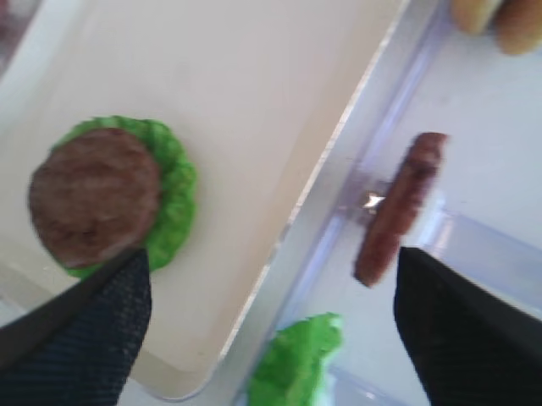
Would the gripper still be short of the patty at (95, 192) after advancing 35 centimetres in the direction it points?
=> no
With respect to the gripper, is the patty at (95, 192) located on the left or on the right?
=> left
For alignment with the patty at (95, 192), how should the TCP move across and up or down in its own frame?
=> 11.5 centimetres left, 3.4 centimetres down
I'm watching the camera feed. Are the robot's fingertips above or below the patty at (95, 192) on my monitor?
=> below
